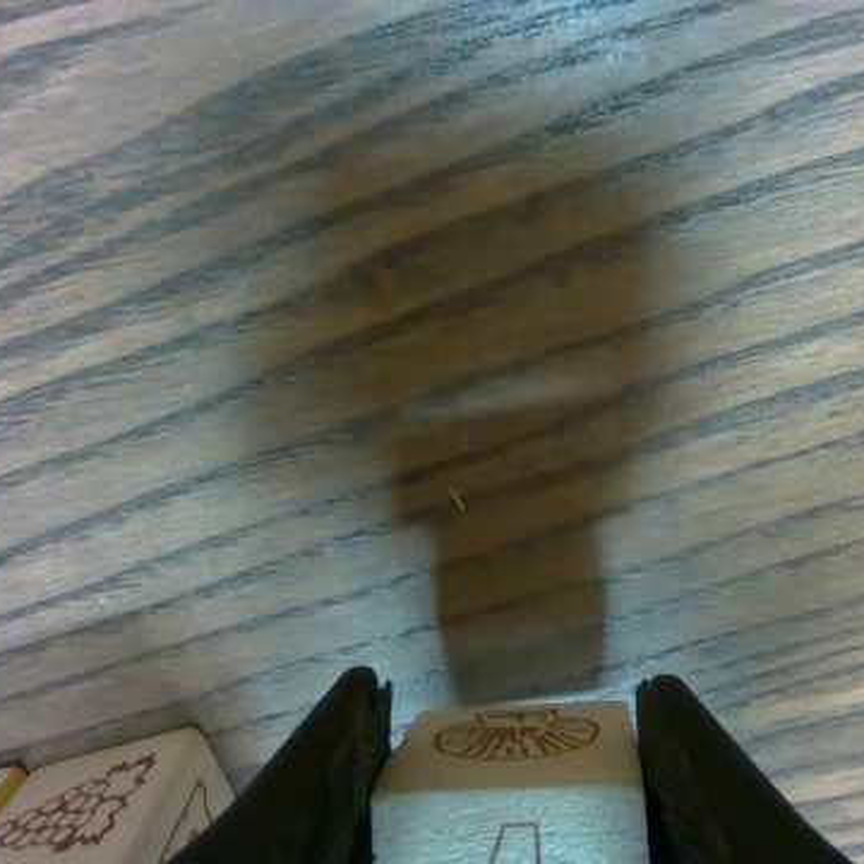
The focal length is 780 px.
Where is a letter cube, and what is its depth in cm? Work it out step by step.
Location: (502, 774)
Opposite edges: (380, 781), (642, 781)
Span in the image = 642 - 380 = 262 px
Physical span: about 2.7 cm
Depth = focal length * physical span / span in the image = 780 * 2.7 / 262 = 8.0 cm
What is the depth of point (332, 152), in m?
0.099
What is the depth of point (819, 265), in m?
0.107
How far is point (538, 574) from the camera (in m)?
0.119
